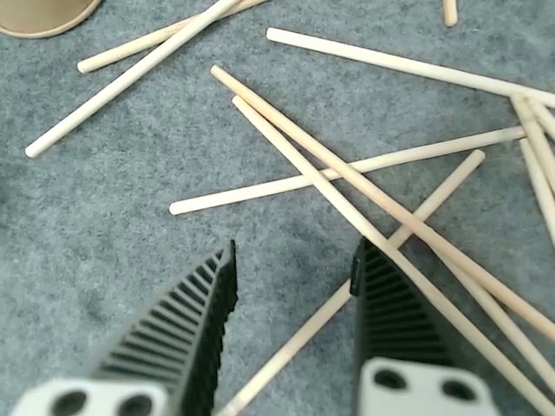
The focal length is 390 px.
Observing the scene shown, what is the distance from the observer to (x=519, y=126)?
0.162 meters

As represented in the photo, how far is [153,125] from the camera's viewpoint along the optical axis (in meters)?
0.177

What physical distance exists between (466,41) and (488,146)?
0.165ft

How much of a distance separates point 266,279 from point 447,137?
9.6 centimetres

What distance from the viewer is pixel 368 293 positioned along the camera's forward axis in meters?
0.103

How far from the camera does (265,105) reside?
0.170 metres

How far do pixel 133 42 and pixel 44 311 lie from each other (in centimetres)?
12.5

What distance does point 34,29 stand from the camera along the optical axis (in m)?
0.188

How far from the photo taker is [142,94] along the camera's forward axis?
7.13 inches

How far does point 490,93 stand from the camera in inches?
6.61

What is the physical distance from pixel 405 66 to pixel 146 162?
121mm

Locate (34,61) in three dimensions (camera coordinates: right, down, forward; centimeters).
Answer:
(-11.8, -7.2, 19.0)

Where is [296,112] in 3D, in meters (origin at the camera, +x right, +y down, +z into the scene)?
(0.008, -0.044, 0.174)

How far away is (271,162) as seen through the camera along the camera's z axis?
0.169 metres

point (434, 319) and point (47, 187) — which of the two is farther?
point (47, 187)

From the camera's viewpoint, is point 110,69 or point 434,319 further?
point 110,69

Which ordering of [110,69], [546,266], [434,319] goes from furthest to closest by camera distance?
[110,69] → [546,266] → [434,319]

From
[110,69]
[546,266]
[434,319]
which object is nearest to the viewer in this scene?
[434,319]

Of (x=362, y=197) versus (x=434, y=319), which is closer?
(x=434, y=319)

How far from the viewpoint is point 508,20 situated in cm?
17.6

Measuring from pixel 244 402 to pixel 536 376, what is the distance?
10.7 cm

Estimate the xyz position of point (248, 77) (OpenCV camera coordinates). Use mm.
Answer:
(-13, -61, 179)

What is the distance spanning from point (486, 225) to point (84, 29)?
0.669ft
